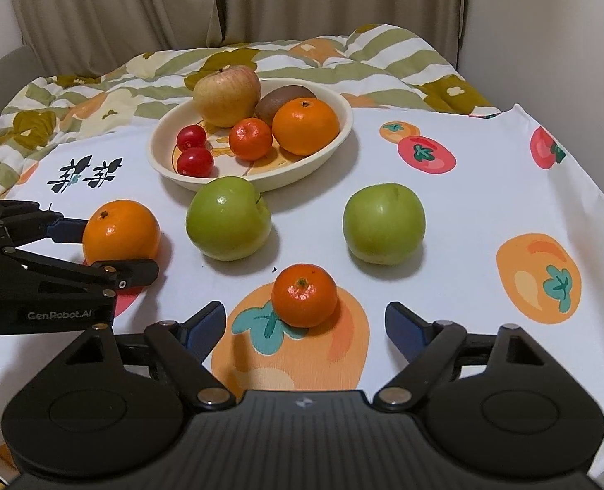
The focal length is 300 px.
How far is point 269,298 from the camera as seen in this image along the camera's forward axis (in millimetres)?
191

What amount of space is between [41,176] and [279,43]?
1093mm

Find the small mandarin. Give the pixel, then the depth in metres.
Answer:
[305,295], 0.161 metres

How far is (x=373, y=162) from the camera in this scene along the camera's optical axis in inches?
10.66

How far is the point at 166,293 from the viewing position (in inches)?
7.72

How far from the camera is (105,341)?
0.071m

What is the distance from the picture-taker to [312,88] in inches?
12.11

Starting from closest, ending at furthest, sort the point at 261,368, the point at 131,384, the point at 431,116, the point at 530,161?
the point at 131,384, the point at 261,368, the point at 530,161, the point at 431,116

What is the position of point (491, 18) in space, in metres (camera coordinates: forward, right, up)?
(0.741, 0.707, 0.830)

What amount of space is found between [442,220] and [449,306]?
7.5 centimetres

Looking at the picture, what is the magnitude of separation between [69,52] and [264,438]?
1821 millimetres

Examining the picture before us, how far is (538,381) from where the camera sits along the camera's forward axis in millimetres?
50

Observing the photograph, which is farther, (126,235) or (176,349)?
(126,235)

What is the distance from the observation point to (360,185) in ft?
0.825

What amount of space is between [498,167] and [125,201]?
1.111 ft

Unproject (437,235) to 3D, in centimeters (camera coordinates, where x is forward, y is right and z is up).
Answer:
(21.5, 10.1, 0.6)

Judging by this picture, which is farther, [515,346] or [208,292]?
[208,292]

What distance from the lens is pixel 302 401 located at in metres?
0.058
